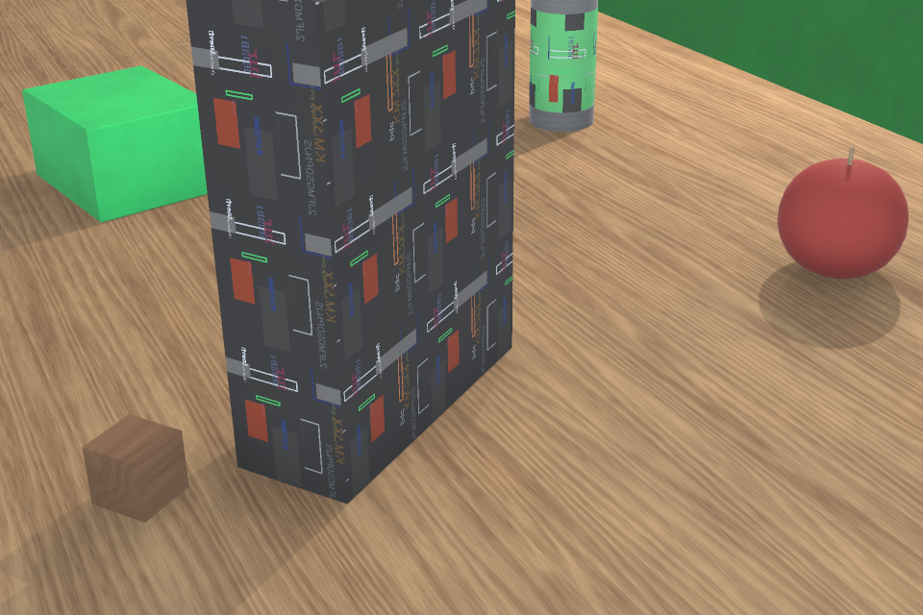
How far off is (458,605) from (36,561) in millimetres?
172

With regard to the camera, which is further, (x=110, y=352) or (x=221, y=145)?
(x=110, y=352)

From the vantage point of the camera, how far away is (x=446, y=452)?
573 millimetres

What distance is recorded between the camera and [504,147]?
0.60 metres

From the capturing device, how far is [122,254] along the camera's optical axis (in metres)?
0.77

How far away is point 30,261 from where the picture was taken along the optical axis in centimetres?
75.8

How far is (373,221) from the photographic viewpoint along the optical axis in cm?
50.6

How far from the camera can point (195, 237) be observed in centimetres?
78.7

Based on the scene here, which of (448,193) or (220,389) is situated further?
(220,389)

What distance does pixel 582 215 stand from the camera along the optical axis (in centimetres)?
81.2

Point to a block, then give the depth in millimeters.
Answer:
[136, 467], 516 millimeters

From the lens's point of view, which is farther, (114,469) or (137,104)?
(137,104)

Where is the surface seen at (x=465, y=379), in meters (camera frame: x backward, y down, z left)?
(-0.615, 0.035, -0.002)

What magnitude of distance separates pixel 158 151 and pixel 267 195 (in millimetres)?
355

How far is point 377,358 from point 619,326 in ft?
0.62

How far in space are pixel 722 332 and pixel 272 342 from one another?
0.26m

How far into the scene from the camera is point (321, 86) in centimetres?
45.3

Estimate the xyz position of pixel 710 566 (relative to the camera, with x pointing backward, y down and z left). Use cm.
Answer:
(-50.0, 10.2, -9.8)
